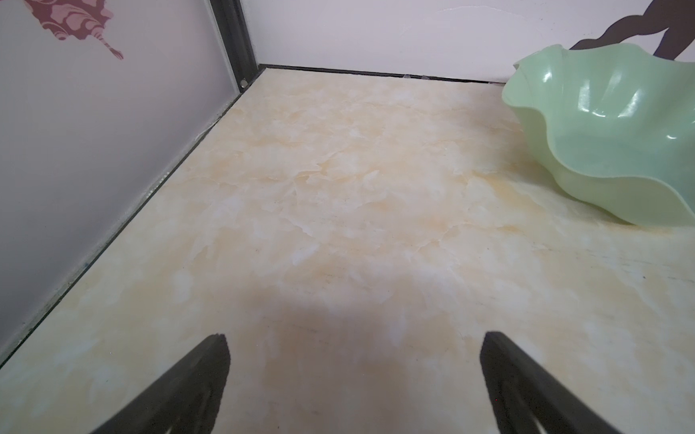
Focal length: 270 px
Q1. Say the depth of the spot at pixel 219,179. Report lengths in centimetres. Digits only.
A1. 26.1

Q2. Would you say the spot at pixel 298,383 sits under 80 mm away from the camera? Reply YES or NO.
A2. NO

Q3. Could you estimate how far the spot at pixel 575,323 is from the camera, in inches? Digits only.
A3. 6.9

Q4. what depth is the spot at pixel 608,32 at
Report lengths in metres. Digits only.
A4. 0.322

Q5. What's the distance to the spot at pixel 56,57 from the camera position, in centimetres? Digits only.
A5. 21.9

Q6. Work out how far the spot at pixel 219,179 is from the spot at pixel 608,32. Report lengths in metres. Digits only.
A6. 0.499

